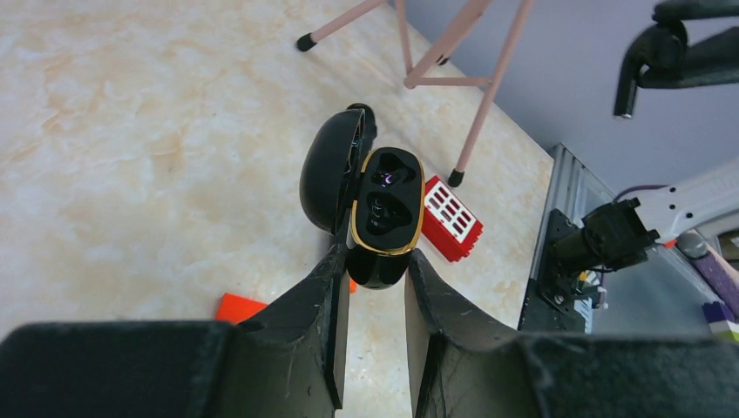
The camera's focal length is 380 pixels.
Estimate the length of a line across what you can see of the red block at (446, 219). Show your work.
Physical size ~ 6.7 cm
Endpoints: (427, 236), (463, 204)
Size in the image = sqrt((463 - 427)**2 + (236 - 204)**2) = 48 px
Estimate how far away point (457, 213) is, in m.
0.494
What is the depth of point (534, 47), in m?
0.714
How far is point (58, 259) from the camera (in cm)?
28.7
